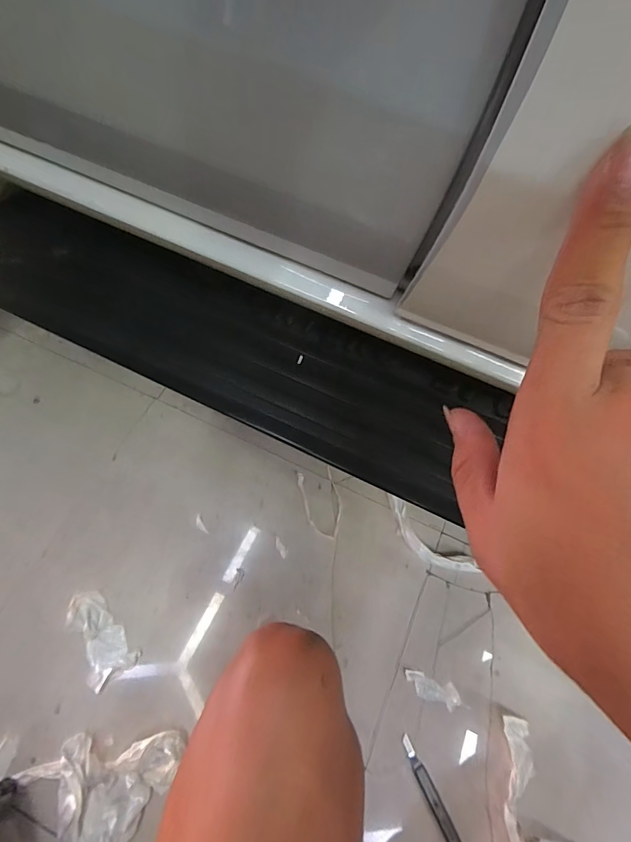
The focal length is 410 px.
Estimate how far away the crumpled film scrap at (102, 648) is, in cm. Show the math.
Opposite edges: (72, 596), (123, 673)
Actual size ≈ 14.3 cm
Size in pixels = sqrt((123 - 72)^2 + (673 - 596)^2) = 92 px
Distance = focal length * actual size / size in pixels = 410 * 14.3 / 92 = 63.7 cm
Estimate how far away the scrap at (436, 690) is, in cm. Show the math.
Opposite edges: (405, 676), (462, 702)
Actual size ≈ 9.6 cm
Size in pixels = sqrt((462 - 405)^2 + (702 - 676)^2) = 63 px
Distance = focal length * actual size / size in pixels = 410 * 9.6 / 63 = 62.5 cm
